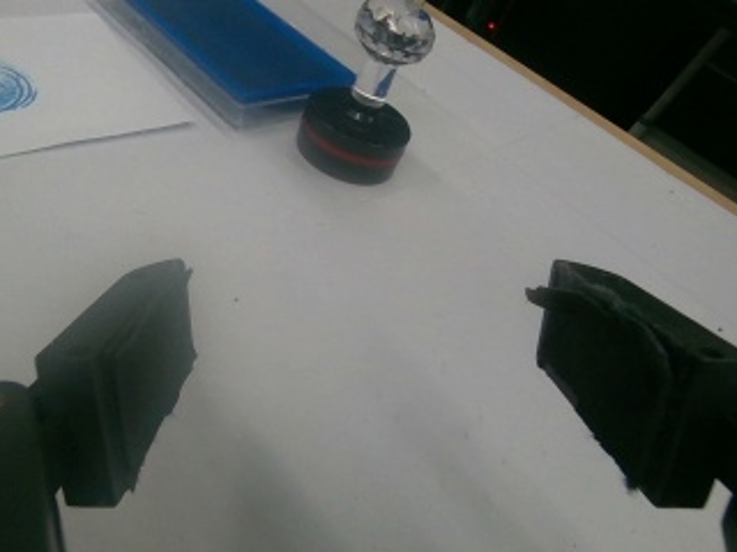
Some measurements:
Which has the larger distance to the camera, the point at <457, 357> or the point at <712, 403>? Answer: The point at <457, 357>
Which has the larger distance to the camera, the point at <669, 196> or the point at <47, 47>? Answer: The point at <669, 196>
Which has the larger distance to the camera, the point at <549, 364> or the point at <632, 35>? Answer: The point at <632, 35>
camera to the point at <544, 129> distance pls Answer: 0.373 m
